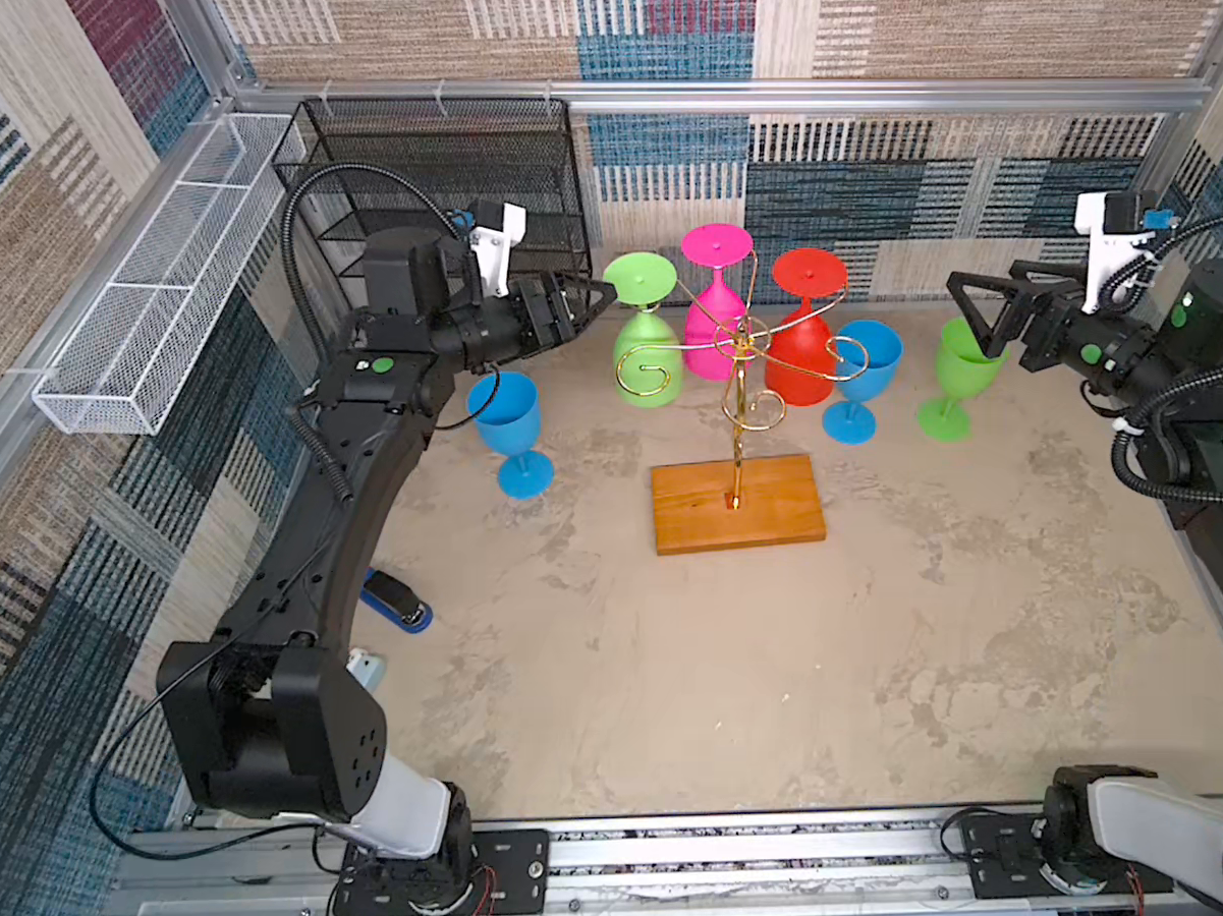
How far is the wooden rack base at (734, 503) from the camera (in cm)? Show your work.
Actual size ≈ 22.0 cm
Edge pixels: (650, 511), (819, 495)
Size in pixels = sqrt((819 - 650)^2 + (511 - 495)^2) = 170 px
Focal length ≈ 770 px
Depth = focal length * actual size / size in pixels = 770 * 22.0 / 170 = 99.6 cm
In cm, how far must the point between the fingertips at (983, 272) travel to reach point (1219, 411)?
21.9
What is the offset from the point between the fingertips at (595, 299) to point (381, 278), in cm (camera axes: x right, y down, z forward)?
-14.0, 0.4, -17.7
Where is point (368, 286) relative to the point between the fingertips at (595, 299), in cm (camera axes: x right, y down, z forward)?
-15.1, 0.9, -17.4
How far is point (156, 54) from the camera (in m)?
0.836
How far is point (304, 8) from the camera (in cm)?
88.0
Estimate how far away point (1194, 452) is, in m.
0.508
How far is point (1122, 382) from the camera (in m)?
0.593
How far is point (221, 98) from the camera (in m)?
0.926
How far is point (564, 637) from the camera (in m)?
0.904
